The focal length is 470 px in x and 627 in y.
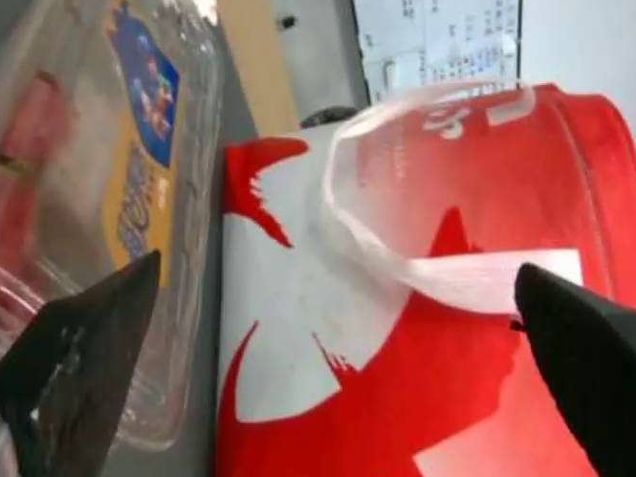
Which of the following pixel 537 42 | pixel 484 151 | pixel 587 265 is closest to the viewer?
pixel 587 265

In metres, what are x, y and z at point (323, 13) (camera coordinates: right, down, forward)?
(0.036, -1.209, 3.420)

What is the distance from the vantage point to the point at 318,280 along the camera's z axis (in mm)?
311

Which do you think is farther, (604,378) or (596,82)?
(596,82)

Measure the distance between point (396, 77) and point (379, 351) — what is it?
3344mm

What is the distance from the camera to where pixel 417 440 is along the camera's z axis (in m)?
0.262

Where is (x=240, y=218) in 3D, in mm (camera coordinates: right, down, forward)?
(-63, -12, 374)

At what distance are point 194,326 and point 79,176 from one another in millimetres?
134

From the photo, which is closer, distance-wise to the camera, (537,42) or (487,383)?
(487,383)

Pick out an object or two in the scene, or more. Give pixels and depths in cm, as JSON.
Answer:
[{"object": "clamshell box", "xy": [62, 192], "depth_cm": 19.5}, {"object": "takeout bag", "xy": [416, 393], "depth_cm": 26.5}]

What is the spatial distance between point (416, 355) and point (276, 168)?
0.170m

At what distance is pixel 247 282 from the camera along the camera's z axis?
34.3 cm

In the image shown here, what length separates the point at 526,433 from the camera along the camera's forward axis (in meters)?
0.252

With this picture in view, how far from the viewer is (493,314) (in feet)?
0.858

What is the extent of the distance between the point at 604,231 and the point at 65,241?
265mm

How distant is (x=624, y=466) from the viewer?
87 millimetres

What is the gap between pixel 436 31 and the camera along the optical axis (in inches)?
119.65

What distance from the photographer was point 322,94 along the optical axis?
3795 mm
